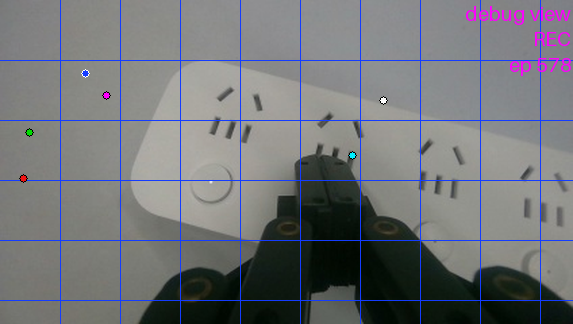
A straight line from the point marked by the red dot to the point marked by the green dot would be 23 millimetres long.
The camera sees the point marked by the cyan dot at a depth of 116 millimetres.
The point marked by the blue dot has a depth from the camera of 153 millimetres.
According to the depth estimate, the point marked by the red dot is 136 millimetres from the camera.
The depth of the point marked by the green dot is 142 millimetres.
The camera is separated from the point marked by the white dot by 159 millimetres.
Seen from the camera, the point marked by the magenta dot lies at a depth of 150 millimetres.
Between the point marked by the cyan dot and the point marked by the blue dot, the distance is 143 millimetres.
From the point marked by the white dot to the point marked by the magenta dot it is 145 millimetres.
